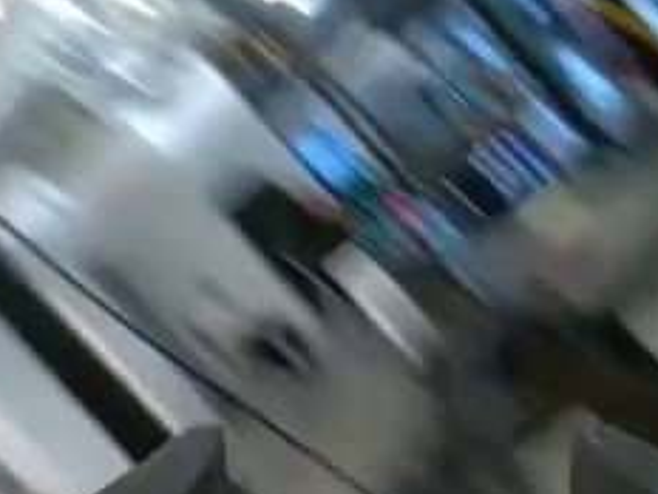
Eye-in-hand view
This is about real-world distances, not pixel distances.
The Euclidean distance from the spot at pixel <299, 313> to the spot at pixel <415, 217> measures 0.69 m.
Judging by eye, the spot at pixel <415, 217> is 4.06 m from the camera.
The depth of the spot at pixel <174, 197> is 4.34 m.
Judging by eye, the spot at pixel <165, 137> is 4.29 m from the camera.
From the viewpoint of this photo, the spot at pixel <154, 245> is 4.36 m away.
